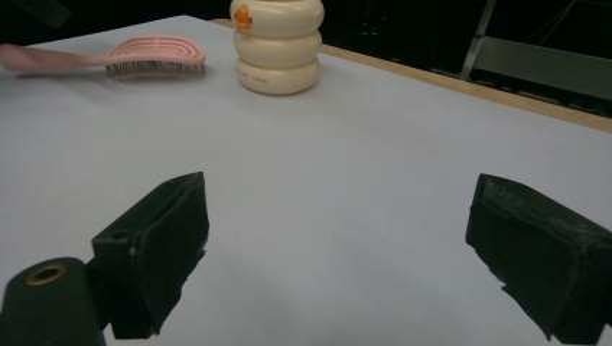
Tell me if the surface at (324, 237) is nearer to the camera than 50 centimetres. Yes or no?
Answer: yes
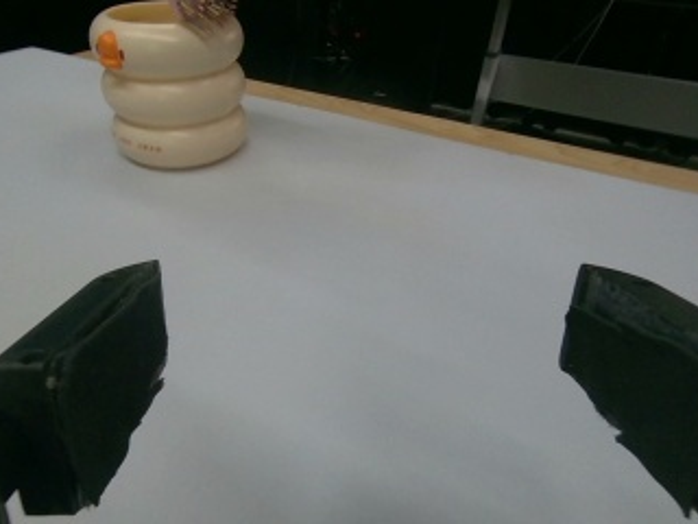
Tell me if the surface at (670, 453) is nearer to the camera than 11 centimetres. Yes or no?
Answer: yes
